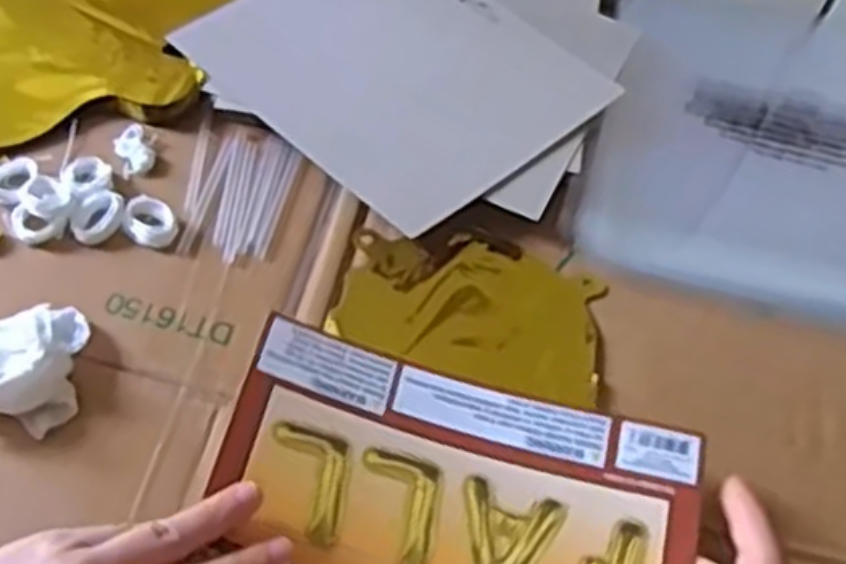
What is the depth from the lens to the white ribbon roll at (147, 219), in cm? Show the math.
Opposite edges: (122, 223), (178, 223)
Actual span across the line of sight: about 2.8 cm
Span in the image = 178 - 122 = 56 px
Focal length: about 1050 px
Depth = focal length * actual span / span in the image = 1050 * 2.8 / 56 = 52.5 cm
